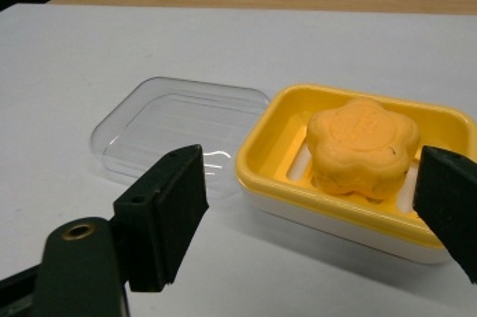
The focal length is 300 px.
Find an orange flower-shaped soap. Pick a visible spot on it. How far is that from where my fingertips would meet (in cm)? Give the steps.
Where the fingertips would meet: at (307, 169), depth ≈ 11.2 cm
Orange flower-shaped soap: at (360, 147), depth ≈ 15.6 cm
Ahead = object depth - fingertip depth = 15.6 - 11.2 = 4.4 cm
Right of the fingertips ≈ 3.1 cm
Down from the fingertips ≈ -0.9 cm
Distance = sqrt(ahead^2 + right^2 + down^2) = sqrt(4.4^2 + 3.1^2 + (-0.9)^2) = 5.5 cm
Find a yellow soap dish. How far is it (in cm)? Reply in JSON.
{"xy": [447, 129], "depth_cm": 18.2}
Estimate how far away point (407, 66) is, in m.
0.27
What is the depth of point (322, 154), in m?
0.16
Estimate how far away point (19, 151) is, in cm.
25.8
